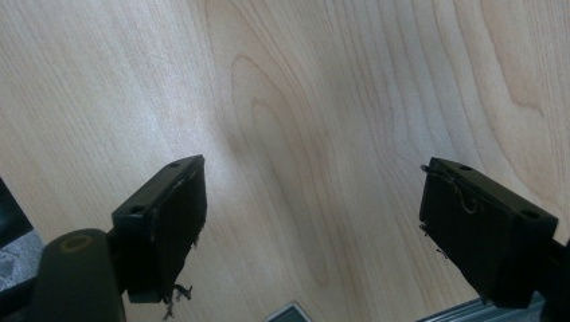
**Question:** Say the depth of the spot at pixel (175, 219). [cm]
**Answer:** 7.7 cm

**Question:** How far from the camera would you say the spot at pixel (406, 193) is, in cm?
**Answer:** 15.1 cm

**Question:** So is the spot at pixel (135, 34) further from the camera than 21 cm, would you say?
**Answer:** no

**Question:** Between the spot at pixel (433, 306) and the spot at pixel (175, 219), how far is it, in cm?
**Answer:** 16.1 cm

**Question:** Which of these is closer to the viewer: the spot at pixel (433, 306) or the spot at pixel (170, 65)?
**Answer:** the spot at pixel (170, 65)

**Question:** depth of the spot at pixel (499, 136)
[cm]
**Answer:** 14.6 cm

